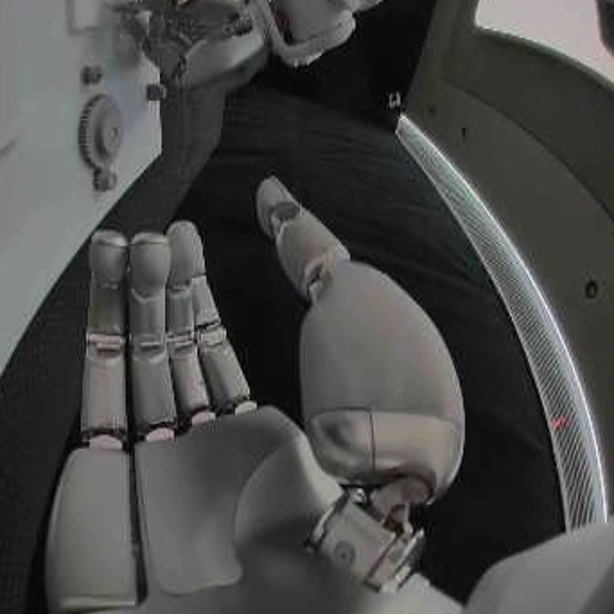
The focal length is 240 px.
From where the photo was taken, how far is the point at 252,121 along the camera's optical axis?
147.7 centimetres

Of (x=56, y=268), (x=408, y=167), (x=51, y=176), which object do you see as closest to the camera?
(x=51, y=176)

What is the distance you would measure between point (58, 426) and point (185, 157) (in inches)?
18.42

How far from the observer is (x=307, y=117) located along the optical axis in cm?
172.3

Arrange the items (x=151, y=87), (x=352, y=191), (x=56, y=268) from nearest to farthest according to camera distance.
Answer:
(x=56, y=268)
(x=151, y=87)
(x=352, y=191)

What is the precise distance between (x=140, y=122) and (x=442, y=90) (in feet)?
9.241

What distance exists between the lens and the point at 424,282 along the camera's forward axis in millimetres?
1189

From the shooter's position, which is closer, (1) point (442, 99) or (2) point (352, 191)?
(2) point (352, 191)

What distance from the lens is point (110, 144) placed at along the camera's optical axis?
5.95 inches

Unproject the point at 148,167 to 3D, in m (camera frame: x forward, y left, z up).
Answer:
(0.285, 0.237, 0.168)

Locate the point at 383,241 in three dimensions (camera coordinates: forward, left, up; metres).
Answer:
(1.232, -0.406, 0.265)

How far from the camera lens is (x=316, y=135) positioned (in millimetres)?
1595

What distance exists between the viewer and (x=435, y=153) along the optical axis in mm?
1965

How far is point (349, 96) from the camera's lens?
200.2cm

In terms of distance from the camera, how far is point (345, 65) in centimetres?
181.9

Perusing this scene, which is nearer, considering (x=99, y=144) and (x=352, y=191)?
(x=99, y=144)

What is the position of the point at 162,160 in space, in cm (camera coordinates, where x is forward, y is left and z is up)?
(32.7, 24.1, 19.9)

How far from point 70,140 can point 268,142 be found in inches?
57.88

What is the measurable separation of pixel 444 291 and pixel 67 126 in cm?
144.7

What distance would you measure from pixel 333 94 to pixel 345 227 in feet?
4.953

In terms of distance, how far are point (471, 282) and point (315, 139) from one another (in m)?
1.282

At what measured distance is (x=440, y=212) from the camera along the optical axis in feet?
5.231

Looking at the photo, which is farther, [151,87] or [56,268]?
[151,87]
